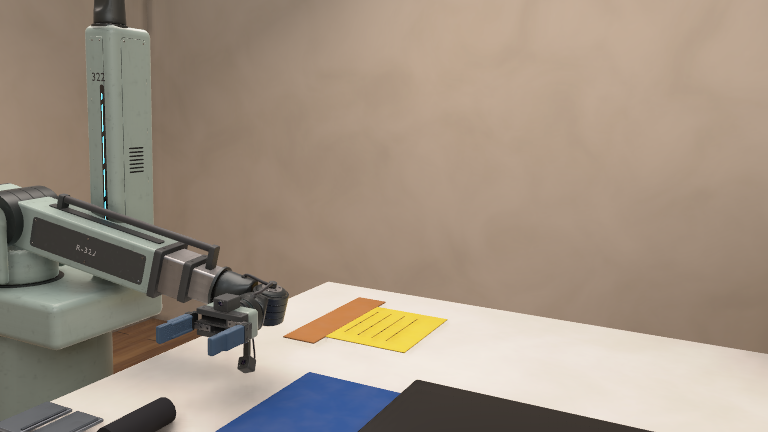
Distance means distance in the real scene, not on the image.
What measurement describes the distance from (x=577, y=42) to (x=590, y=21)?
9.1cm

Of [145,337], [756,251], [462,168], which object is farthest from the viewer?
[145,337]

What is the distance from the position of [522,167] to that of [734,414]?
1.749 meters

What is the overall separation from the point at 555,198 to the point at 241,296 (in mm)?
1881

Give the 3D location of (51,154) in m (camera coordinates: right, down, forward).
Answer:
(-1.549, -0.287, 3.171)

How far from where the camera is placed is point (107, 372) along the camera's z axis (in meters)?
1.488

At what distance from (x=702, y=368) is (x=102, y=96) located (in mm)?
1323

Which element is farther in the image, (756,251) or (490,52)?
(490,52)

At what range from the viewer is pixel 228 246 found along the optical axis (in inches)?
140.82

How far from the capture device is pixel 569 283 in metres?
2.827

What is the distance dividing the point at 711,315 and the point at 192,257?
2103 millimetres

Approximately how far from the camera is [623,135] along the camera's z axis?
2.660m

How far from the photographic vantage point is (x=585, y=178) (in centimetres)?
274.3

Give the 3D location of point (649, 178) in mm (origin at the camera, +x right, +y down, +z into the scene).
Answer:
(1030, -145, 2639)

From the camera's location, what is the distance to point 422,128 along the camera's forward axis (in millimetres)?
3019

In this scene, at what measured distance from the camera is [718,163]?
2.529m

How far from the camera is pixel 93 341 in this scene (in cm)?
143.1

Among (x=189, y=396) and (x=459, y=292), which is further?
(x=459, y=292)

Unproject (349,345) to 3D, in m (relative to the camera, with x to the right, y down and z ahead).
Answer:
(-0.074, 0.277, 1.457)

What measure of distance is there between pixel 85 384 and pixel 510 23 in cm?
211.7

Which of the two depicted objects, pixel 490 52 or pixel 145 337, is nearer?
pixel 490 52

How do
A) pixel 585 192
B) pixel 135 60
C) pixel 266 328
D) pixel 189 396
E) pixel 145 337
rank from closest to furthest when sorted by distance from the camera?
pixel 189 396 < pixel 135 60 < pixel 266 328 < pixel 585 192 < pixel 145 337

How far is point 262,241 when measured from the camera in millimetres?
3478
